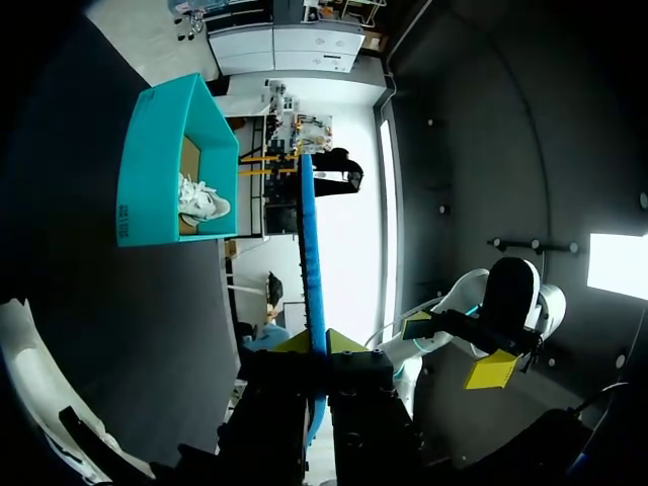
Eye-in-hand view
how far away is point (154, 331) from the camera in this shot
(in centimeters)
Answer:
I'd estimate 31.7 cm.
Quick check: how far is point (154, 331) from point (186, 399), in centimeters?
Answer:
I get 21.9 cm.
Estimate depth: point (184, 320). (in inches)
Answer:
It's 18.4 in away.
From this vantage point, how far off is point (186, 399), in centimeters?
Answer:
About 36.1 cm from the camera.
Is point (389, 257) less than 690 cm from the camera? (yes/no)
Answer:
yes
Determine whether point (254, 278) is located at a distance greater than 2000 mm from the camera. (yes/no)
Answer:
yes
